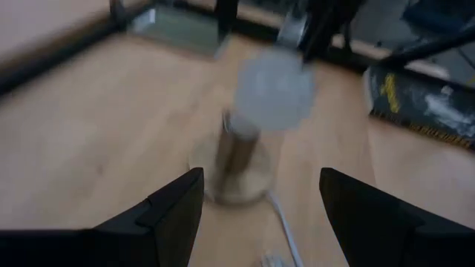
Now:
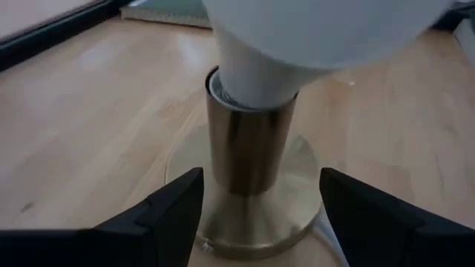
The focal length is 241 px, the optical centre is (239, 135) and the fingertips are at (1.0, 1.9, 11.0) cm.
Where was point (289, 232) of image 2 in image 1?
[253, 197]
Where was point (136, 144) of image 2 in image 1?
[161, 137]
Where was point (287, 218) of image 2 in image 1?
[251, 189]
